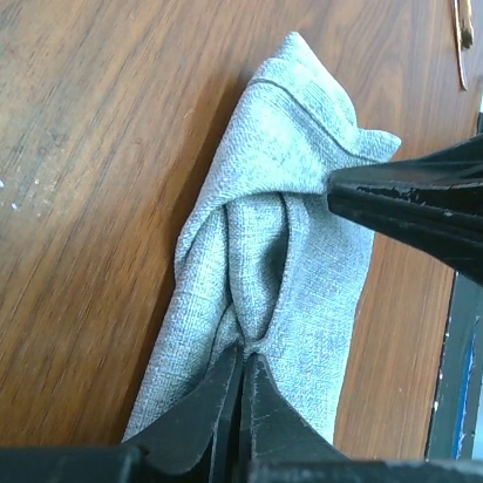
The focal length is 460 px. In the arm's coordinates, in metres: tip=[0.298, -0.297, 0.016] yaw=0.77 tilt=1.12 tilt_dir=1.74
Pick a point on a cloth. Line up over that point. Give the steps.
Cloth: pixel (270, 269)
Spot straight below the gripper: (219, 356)
Error right in the picture: about 0.007 m
Error up in the picture: about 0.030 m
Picture right, in the arm's axes = (cos(yaw), sin(yaw)) = (cos(0.77), sin(0.77)) = (0.718, 0.696)
Picture up, in the arm's axes = (-sin(yaw), cos(yaw)) = (-0.696, 0.718)
Move = error right * picture right + error up * picture up = 0.007 * (0.718, 0.696) + 0.030 * (-0.696, 0.718) = (-0.016, 0.026) m
Target = tip + move = (0.298, -0.297) + (-0.016, 0.026) = (0.282, -0.271) m
Distance to move = sqrt((-0.016)^2 + 0.026^2) = 0.031 m
Already lined up (within 0.02 m)? 0.031 >= 0.02, so no
